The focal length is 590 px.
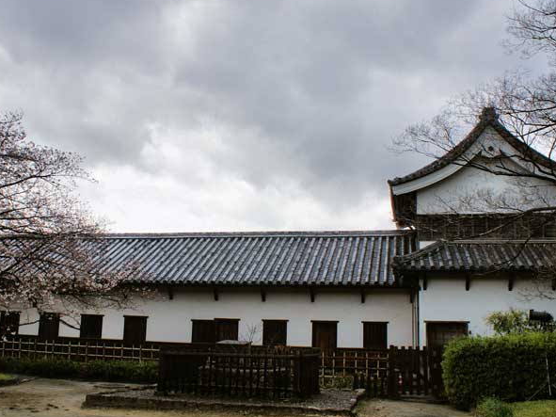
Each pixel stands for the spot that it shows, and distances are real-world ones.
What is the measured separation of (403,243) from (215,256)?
22.7 feet

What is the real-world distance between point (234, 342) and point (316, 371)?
2.15m

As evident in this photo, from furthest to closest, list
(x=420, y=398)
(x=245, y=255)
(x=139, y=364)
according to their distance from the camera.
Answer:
(x=245, y=255) → (x=139, y=364) → (x=420, y=398)

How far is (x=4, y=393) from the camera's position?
13.0 meters

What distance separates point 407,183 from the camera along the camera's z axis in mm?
19611

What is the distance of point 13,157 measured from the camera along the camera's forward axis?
1616 cm

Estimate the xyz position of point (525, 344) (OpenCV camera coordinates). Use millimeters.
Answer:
(4850, 2664, 11781)

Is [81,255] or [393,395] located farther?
[81,255]

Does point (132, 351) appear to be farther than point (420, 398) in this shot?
Yes

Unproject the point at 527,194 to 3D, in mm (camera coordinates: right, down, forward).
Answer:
(6988, -393, 16898)

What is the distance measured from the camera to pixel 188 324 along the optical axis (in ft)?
64.5

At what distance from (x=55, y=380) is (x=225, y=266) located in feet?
22.0

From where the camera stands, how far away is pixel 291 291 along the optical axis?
19175 millimetres

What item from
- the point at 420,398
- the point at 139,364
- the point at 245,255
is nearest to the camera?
the point at 420,398

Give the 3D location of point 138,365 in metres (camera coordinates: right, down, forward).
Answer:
(-4.06, 4.58, 16.89)

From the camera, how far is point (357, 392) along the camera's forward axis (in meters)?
13.7

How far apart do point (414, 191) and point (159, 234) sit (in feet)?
37.0

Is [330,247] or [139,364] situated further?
[330,247]

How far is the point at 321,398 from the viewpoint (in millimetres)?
12161

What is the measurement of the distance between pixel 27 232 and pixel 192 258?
269 inches

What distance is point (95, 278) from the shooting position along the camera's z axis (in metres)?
18.7

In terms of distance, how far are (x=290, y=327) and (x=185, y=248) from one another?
6.50 meters

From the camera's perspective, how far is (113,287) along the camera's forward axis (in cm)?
1919
